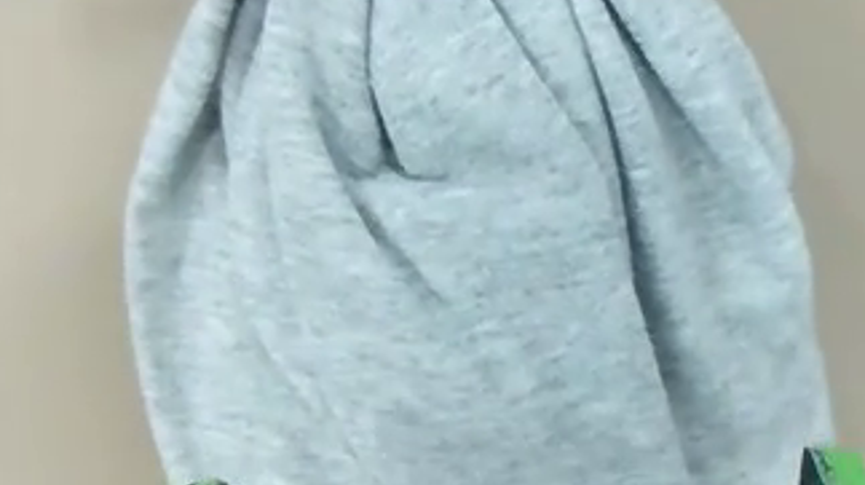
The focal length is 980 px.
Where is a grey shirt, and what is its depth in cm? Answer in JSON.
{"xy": [475, 352], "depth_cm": 15.8}
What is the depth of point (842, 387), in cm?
22.9
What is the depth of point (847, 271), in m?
0.222
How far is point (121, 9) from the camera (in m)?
0.184
